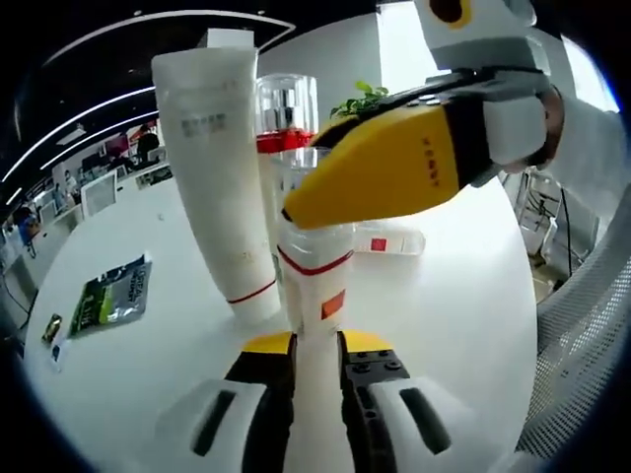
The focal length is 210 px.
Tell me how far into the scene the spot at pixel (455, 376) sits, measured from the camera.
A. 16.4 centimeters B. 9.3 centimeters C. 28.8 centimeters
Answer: B. 9.3 centimeters
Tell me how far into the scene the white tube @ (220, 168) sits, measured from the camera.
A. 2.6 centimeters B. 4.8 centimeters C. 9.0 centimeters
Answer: C. 9.0 centimeters
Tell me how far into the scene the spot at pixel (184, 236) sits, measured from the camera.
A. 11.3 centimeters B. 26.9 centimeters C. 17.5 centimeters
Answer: B. 26.9 centimeters
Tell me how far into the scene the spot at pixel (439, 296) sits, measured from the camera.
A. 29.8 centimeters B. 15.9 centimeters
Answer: B. 15.9 centimeters
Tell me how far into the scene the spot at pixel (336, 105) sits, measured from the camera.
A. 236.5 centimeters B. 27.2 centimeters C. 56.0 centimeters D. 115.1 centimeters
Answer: A. 236.5 centimeters
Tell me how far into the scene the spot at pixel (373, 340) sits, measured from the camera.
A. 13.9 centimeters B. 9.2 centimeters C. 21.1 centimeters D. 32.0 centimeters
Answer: B. 9.2 centimeters
